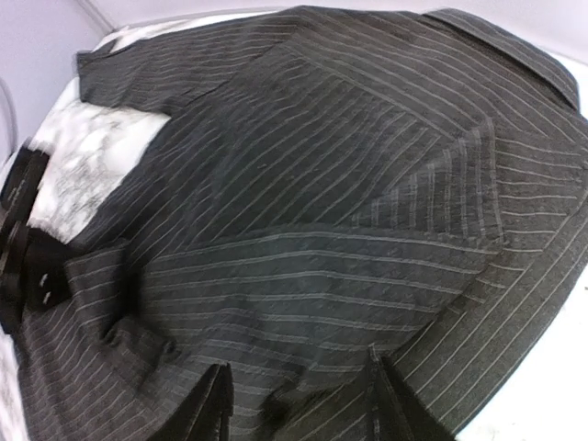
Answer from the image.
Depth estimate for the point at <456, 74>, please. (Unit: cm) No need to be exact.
21 cm
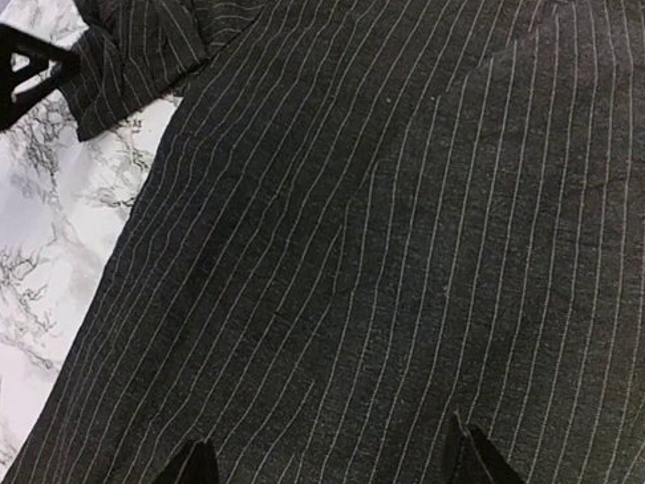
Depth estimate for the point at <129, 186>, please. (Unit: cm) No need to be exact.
30 cm
